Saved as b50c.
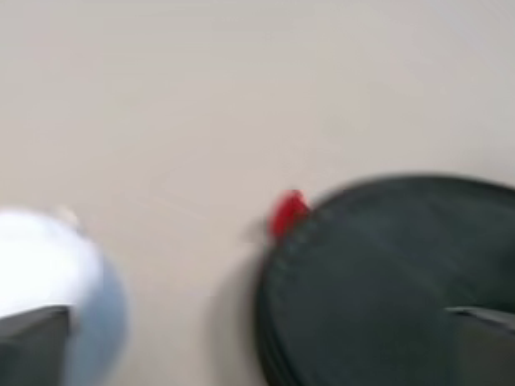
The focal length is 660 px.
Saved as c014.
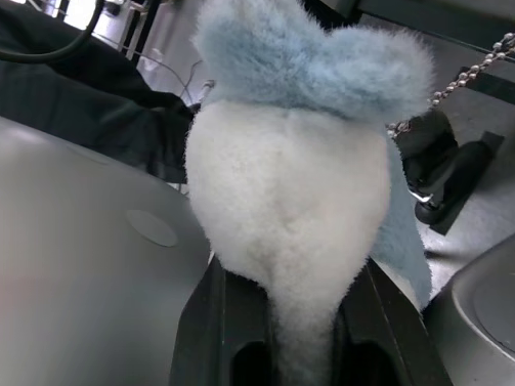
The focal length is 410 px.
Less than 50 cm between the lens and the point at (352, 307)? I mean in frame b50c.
Yep

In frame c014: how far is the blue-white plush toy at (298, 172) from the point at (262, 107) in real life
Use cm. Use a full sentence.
The segment joining the point at (262, 107) and the blue-white plush toy at (298, 172) has a length of 1.3 cm.

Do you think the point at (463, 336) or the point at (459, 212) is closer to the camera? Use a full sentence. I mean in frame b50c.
Between the point at (463, 336) and the point at (459, 212), the lens is nearest to the point at (463, 336).

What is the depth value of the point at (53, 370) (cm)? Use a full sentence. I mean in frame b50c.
The camera depth at the point at (53, 370) is 9.1 cm.

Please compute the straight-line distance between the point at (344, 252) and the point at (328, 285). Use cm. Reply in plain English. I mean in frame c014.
Straight-line distance, the point at (344, 252) to the point at (328, 285): 0.6 cm.

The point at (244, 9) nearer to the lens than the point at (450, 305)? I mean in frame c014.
Yep

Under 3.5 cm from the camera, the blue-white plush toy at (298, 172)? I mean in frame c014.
Nope

